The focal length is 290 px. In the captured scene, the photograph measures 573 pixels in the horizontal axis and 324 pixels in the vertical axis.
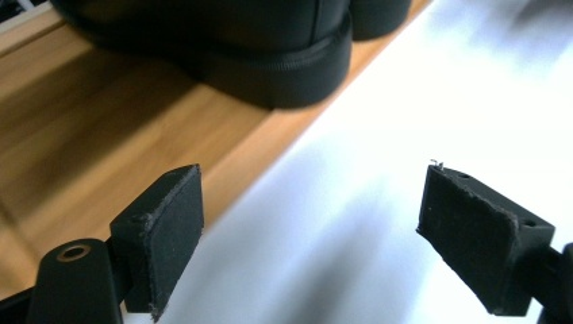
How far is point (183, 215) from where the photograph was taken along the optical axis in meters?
0.080

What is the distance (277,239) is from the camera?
14.8cm

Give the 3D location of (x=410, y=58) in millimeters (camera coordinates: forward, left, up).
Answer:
(209, -88, 74)

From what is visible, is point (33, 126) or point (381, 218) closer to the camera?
point (381, 218)

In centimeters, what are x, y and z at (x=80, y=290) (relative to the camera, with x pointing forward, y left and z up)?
(5.2, 3.7, -2.3)

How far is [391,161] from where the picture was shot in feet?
0.553

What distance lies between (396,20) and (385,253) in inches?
6.41

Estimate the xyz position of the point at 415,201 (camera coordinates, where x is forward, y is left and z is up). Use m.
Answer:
(0.157, -0.069, -0.021)

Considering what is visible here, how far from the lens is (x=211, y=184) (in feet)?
0.508

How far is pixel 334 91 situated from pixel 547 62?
0.157 meters

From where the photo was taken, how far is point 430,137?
0.176 meters

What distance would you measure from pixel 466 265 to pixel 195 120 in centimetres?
15.8

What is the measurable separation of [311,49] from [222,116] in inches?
2.65

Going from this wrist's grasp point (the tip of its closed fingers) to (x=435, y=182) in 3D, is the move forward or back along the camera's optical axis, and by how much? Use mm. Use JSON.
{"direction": "back", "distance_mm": 33}

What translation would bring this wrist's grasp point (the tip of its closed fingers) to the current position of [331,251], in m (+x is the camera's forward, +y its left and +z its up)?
(0.031, -0.013, -0.037)

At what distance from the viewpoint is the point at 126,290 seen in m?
0.065

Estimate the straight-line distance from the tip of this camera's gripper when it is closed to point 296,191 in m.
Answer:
0.048

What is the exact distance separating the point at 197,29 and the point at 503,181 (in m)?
0.190

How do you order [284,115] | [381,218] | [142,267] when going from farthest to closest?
[284,115] → [381,218] → [142,267]

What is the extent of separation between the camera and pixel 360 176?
165mm

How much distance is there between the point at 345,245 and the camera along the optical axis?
0.146 meters

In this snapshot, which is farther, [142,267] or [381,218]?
[381,218]

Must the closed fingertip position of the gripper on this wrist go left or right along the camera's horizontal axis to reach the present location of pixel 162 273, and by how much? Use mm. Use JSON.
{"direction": "left", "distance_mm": 39}

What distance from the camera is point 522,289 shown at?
6.2 cm

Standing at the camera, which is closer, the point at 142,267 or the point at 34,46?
the point at 142,267

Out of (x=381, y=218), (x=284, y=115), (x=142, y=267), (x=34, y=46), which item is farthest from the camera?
(x=34, y=46)

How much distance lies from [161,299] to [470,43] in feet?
0.829
